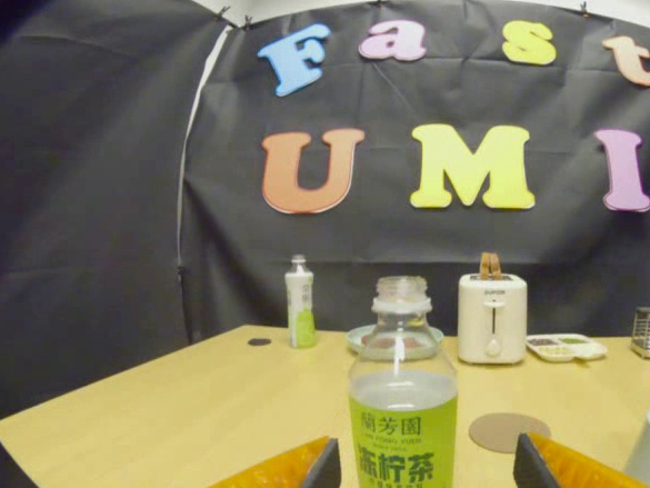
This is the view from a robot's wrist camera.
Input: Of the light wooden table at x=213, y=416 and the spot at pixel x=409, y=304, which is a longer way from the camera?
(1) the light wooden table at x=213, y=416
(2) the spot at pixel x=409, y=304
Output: (1) the light wooden table at x=213, y=416
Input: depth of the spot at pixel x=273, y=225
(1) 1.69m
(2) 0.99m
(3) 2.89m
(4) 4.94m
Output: (2) 0.99m
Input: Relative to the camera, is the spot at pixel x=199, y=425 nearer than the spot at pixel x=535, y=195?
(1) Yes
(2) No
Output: (1) Yes
